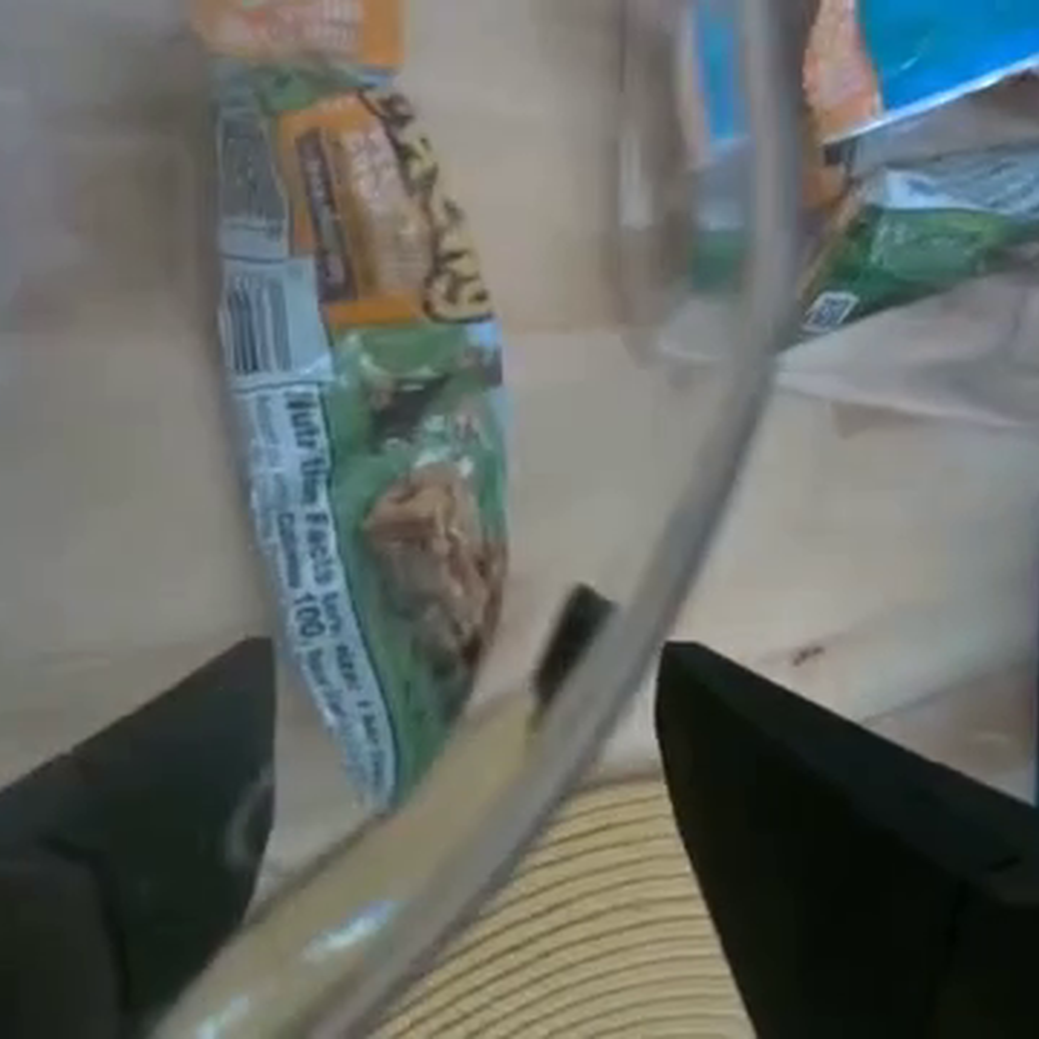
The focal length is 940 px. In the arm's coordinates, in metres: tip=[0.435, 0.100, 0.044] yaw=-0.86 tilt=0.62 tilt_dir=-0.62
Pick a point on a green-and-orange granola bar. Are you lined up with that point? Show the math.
Green-and-orange granola bar: pixel (373, 492)
Spot straight below the gripper: (366, 637)
Gap right in the picture ≈ 0.003 m
Gap up in the picture ≈ 0.020 m
Picture right, in the arm's axes = (cos(yaw), sin(yaw)) = (cos(-0.86), sin(-0.86)) = (0.652, -0.758)
Picture up, in the arm's axes = (-sin(yaw), cos(yaw)) = (0.758, 0.652)
Move = gap right * picture right + gap up * picture up = 0.003 * (0.652, -0.758) + 0.020 * (0.758, 0.652) = (0.017, 0.011) m
Target = tip + move = (0.435, 0.100) + (0.017, 0.011) = (0.452, 0.111) m
Length of the move = sqrt(0.017^2 + 0.011^2) = 0.02025 m
Lined up (within 0.02 m)? 0.02025 >= 0.02, so no
